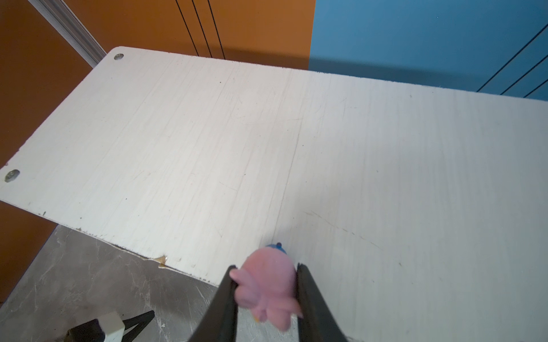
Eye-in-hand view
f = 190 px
Input: As pictured, are the gripper fingers to the right or the left of the top board @ (x=197, y=159)?
Output: right
Input: Compared to the top board @ (x=197, y=159), is the pink-hatted figurine down or up on screen?
Output: down
Input: Toward the pink-hatted figurine: does the top board @ (x=197, y=159) go closer to the camera or farther from the camera?
Output: closer
